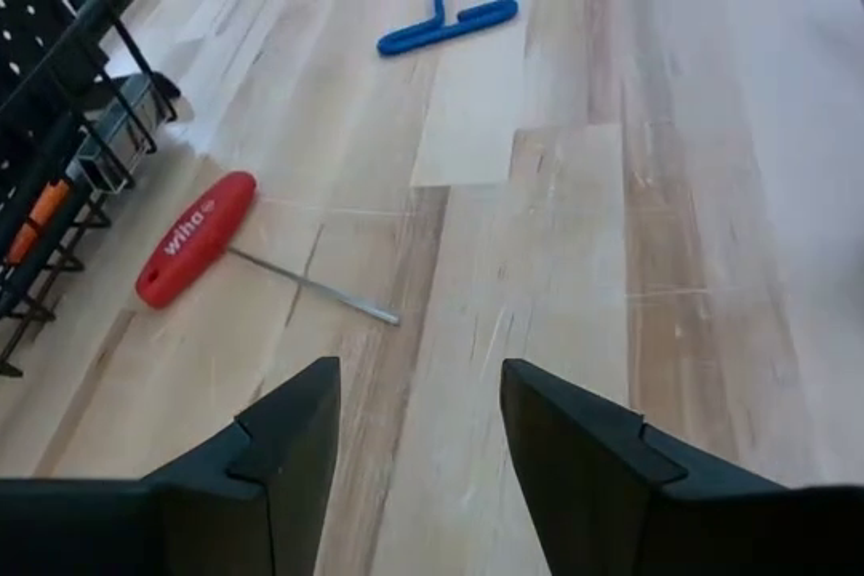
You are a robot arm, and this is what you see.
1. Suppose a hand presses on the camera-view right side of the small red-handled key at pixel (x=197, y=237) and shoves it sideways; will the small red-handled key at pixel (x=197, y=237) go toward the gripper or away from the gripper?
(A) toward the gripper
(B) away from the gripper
B
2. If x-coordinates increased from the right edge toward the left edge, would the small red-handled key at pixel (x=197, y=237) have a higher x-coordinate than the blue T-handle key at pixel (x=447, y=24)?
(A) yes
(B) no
A
